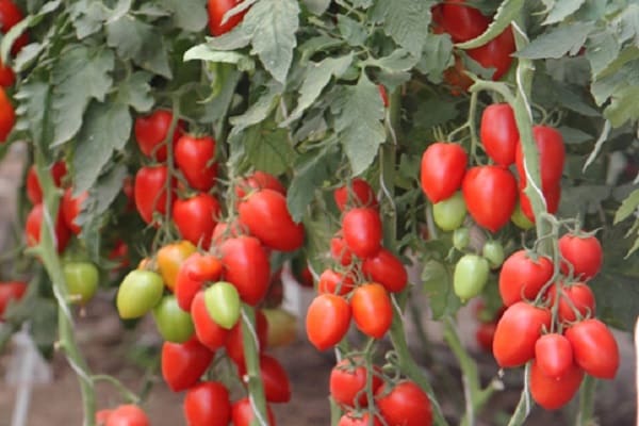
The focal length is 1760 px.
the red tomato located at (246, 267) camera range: 1.77 m
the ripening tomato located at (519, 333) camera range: 1.53 m
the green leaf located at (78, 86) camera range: 1.83 m
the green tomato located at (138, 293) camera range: 1.88 m
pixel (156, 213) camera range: 1.92 m
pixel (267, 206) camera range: 1.79 m
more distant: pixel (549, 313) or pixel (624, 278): pixel (624, 278)
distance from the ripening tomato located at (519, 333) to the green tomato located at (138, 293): 0.51 m
